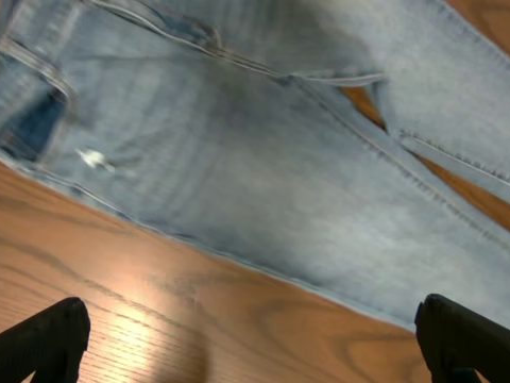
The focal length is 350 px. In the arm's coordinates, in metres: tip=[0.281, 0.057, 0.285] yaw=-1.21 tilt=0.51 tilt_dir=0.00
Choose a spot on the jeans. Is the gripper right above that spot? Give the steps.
Jeans: pixel (164, 105)
Going straight down, the gripper lands at: (200, 226)
Offset right in the image ≈ -0.042 m
Offset up in the image ≈ 0.132 m
Image right, in the arm's axes = (cos(yaw), sin(yaw)) = (cos(-1.21), sin(-1.21)) = (0.353, -0.936)
Image up, in the arm's axes = (-sin(yaw), cos(yaw)) = (0.936, 0.353)
Move = offset right * image right + offset up * image up = -0.042 * (0.353, -0.936) + 0.132 * (0.936, 0.353) = (0.109, 0.086) m
New position = tip + move = (0.281, 0.057) + (0.109, 0.086) = (0.390, 0.143) m
Length of the move = sqrt(0.109^2 + 0.086^2) = 0.139 m
Lined up (within 0.02 m)? 0.139 >= 0.02, so no
